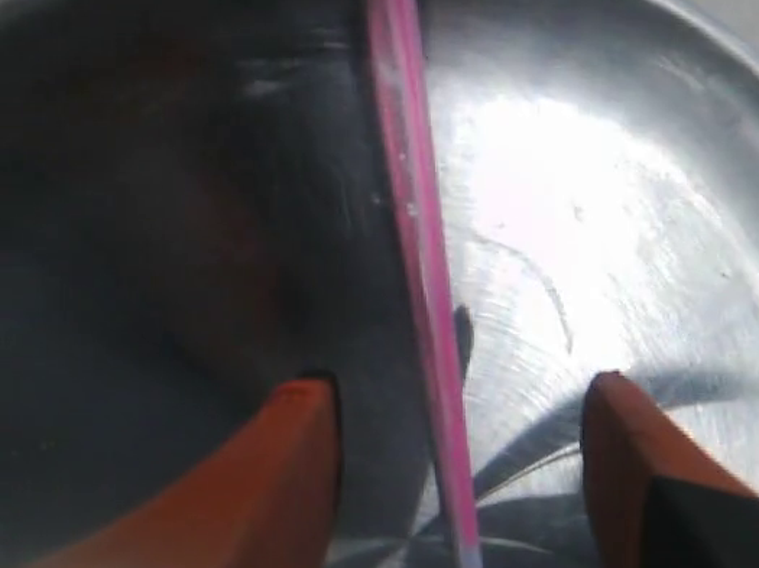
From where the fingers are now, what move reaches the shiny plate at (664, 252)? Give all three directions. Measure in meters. Right by 0.04 m, up by 0.02 m, forward by 0.04 m.
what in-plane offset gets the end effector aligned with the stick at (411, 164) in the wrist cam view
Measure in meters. Left by 0.01 m, up by 0.04 m.
